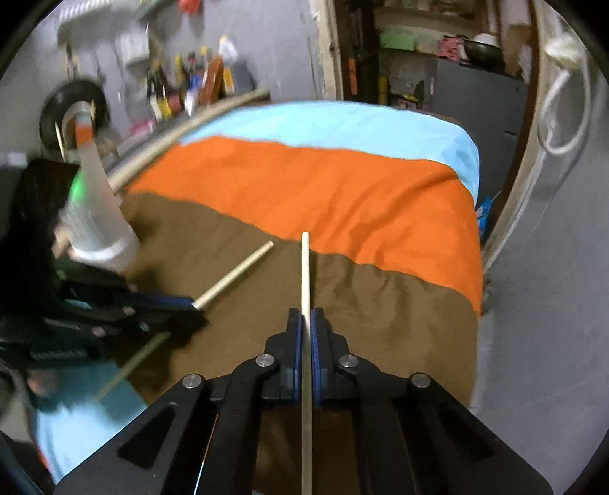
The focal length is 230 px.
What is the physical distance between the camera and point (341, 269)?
0.16 meters

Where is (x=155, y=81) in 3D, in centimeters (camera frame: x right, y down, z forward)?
(-59.7, -70.2, 61.2)

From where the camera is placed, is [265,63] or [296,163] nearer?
[296,163]

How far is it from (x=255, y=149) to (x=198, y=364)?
28.1 centimetres

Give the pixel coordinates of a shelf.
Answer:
(184, 132)

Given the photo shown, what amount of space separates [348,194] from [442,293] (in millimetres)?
122

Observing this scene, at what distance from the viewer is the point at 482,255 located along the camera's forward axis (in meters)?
0.82

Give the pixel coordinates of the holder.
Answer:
[99, 217]

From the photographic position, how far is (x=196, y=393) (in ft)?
0.20

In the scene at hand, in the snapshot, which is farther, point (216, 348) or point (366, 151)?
point (366, 151)

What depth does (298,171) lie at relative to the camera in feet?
0.81

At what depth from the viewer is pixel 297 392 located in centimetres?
6.9

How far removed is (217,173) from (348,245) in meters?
0.20

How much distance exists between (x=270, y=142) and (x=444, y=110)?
2.995ft

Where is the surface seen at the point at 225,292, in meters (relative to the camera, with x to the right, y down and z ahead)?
(-0.054, 0.027, 0.158)

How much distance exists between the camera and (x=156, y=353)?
12.9 centimetres

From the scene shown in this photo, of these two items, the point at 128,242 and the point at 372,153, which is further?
the point at 372,153

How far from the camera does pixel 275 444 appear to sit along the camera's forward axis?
92 millimetres

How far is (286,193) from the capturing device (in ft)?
0.73
